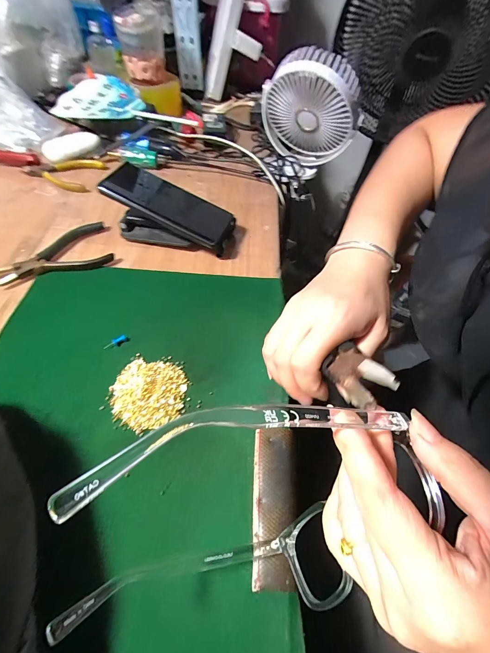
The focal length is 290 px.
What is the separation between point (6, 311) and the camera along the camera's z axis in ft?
1.139

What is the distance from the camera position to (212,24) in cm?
73.1

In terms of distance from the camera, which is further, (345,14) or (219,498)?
(345,14)

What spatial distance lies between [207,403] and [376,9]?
0.974 meters

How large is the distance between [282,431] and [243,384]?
62 millimetres

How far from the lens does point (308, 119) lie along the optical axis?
47.7cm

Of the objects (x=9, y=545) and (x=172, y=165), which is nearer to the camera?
(x=9, y=545)

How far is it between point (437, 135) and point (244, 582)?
15.91 inches

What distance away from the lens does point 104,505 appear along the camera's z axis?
9.28 inches

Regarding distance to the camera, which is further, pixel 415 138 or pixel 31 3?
pixel 31 3

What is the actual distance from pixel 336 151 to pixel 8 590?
645 mm

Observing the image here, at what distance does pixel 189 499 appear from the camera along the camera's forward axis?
0.241m

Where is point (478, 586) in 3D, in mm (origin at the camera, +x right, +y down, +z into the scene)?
(77, 86, 91)

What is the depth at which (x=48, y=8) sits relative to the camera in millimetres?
634

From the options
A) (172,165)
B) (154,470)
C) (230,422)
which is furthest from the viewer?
(172,165)

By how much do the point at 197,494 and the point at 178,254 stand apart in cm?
30.2

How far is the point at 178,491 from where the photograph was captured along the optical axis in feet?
0.800

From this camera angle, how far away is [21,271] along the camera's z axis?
367 millimetres

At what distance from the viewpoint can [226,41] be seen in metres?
0.650

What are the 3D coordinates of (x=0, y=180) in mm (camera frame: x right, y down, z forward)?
(-397, -236, 497)

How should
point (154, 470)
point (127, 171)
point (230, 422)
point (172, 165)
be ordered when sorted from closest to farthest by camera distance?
point (230, 422)
point (154, 470)
point (127, 171)
point (172, 165)

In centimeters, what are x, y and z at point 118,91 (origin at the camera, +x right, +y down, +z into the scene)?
(-23.6, -43.6, 57.2)

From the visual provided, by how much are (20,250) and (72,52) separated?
0.563 m
